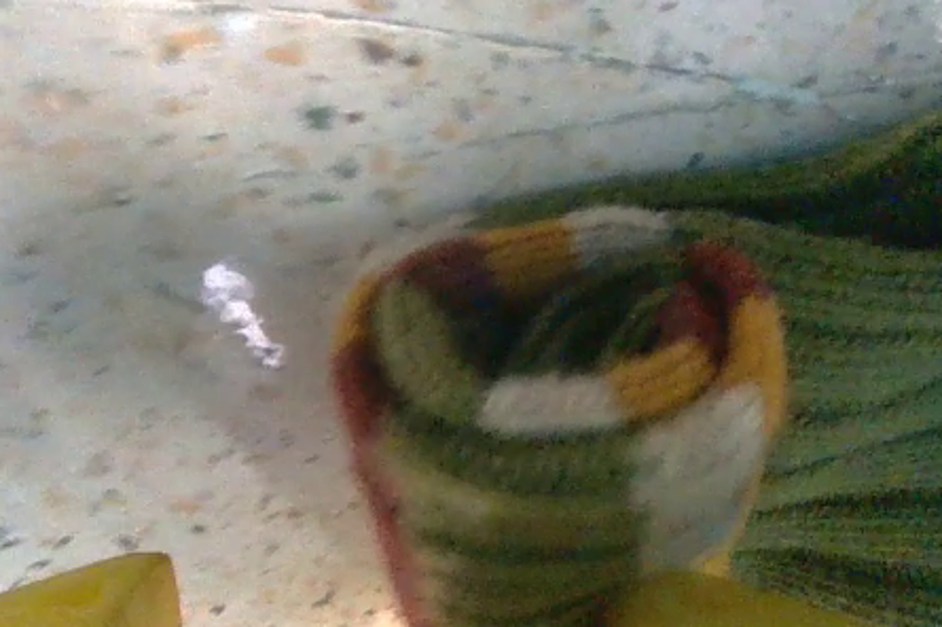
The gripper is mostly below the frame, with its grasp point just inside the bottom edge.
<question>What would it take, sideways and vertically, for the arm to point at the knit? Tell me briefly.</question>
<answer>3.1 cm to the right and 3.6 cm up, roughly.</answer>
